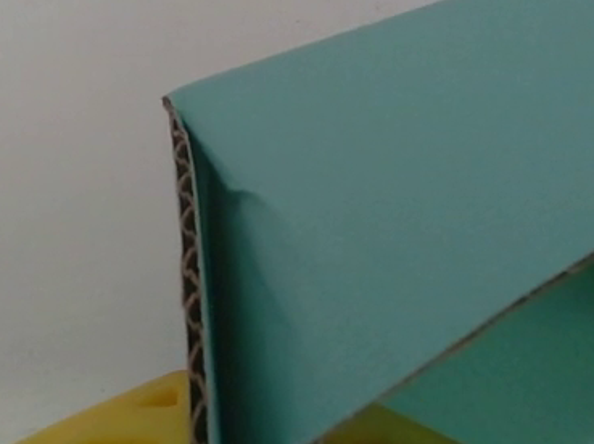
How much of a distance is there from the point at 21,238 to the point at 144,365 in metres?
0.051

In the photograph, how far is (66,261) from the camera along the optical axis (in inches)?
7.00

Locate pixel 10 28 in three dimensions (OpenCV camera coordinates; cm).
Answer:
(-9.2, -6.2, 18.8)

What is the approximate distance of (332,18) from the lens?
0.230 metres

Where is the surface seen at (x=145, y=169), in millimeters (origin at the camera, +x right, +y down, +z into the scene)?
(-47, -16, 192)

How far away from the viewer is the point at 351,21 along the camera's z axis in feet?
0.761

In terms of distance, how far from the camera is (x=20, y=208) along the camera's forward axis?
177 millimetres

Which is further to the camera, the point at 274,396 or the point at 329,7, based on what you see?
the point at 329,7

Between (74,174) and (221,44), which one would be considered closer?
(74,174)

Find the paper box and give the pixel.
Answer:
(440, 187)

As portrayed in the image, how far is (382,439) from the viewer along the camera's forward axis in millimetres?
73

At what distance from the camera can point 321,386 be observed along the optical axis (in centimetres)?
6.5

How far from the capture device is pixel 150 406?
0.079 metres

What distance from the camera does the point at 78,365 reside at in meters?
0.172

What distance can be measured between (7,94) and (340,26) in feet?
0.392

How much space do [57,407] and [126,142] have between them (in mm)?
80

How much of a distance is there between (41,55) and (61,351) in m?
0.092

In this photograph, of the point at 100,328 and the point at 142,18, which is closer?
the point at 100,328
